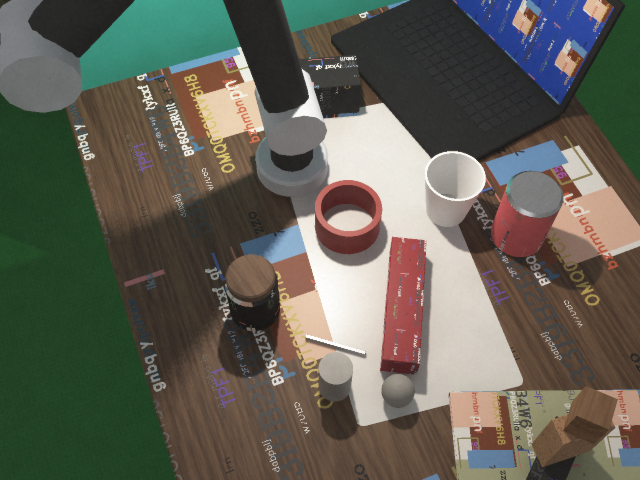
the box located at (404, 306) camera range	100cm
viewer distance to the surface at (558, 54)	116cm
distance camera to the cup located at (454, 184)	111cm
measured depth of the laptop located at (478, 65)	125cm
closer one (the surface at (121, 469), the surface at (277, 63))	The surface at (277, 63)
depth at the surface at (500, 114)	119cm
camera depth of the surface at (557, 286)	106cm
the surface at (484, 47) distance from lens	127cm
